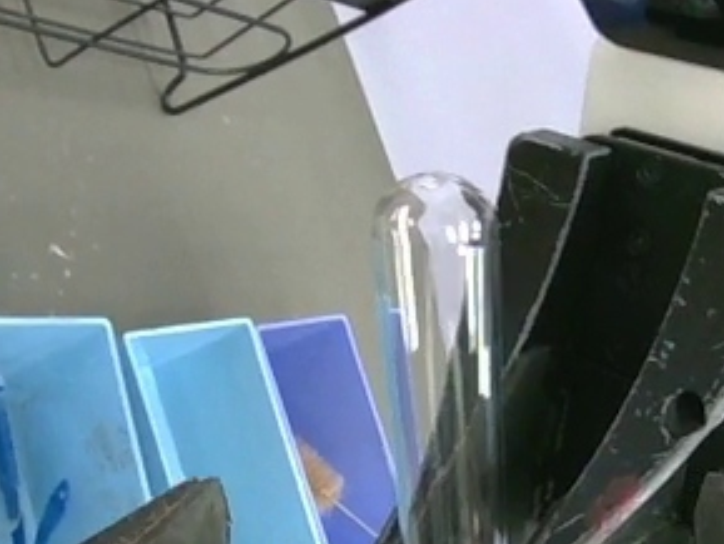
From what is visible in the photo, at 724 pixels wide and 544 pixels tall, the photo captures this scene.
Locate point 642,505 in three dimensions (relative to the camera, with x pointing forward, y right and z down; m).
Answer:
(0.178, 0.053, 0.044)

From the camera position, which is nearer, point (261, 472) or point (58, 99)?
point (261, 472)

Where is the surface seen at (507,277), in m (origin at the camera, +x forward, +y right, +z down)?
(0.209, 0.031, 0.001)

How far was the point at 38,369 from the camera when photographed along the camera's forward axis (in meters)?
0.402

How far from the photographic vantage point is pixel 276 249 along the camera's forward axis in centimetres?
60.9

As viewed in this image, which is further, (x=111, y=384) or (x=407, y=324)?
(x=111, y=384)

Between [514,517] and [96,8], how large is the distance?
0.439 meters

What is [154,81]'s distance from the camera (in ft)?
1.894

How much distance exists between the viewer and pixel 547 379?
211mm

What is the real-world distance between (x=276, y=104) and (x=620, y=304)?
0.483 metres

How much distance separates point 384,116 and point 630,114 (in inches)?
22.16

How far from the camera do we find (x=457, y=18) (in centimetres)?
78.8

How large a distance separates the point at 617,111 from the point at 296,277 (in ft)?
1.354

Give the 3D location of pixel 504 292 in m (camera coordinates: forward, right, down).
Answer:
(0.208, 0.031, 0.004)

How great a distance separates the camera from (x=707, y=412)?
6.84 inches

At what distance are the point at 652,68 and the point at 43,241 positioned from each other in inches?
13.35

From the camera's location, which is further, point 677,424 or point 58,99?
point 58,99

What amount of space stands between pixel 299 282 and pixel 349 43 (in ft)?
0.782

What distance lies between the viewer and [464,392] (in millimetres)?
166

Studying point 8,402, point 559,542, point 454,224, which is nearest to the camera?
point 454,224

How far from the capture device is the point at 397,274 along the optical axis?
15.4cm

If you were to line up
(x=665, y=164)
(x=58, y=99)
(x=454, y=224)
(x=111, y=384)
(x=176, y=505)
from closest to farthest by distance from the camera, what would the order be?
1. (x=176, y=505)
2. (x=454, y=224)
3. (x=665, y=164)
4. (x=111, y=384)
5. (x=58, y=99)

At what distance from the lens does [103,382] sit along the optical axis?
384 mm
